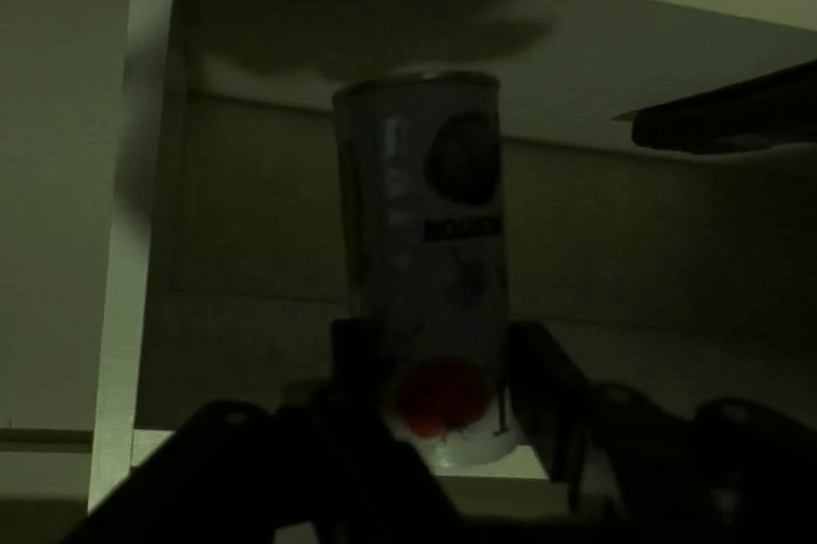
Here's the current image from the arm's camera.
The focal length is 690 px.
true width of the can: 3.7 centimeters.
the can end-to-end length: 8.8 centimeters.
